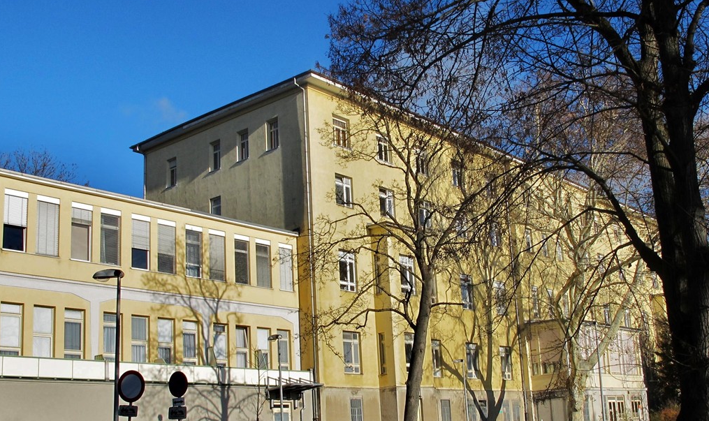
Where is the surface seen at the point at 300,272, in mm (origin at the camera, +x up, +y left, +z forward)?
(-2820, 2434, 40861)

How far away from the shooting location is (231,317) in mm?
38287

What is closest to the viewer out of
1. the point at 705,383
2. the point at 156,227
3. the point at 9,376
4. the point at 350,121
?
the point at 705,383

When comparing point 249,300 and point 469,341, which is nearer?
point 249,300

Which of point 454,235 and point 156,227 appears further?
point 156,227

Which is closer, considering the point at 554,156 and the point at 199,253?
the point at 554,156

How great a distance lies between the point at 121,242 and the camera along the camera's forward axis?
3465 cm

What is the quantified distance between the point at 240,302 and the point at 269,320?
1.82m

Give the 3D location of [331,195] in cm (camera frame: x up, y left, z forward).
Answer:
(72, 106, 4165)

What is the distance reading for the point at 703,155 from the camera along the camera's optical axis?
37.5 feet

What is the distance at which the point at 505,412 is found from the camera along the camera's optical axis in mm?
49379

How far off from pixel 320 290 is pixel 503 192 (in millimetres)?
30287

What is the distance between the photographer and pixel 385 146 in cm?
3785

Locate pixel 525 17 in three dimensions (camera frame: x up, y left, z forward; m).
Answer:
(2.17, -1.93, 10.02)

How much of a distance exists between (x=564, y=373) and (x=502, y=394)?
603 centimetres

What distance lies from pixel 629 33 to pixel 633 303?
3417 centimetres

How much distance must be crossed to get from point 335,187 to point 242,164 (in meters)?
4.93

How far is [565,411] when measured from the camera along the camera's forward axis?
50914 mm

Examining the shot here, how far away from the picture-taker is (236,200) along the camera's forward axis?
144ft

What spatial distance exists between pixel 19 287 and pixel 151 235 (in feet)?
19.9

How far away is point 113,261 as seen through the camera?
112ft

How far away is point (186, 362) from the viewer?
119 feet

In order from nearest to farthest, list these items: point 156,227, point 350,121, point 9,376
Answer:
point 9,376, point 156,227, point 350,121
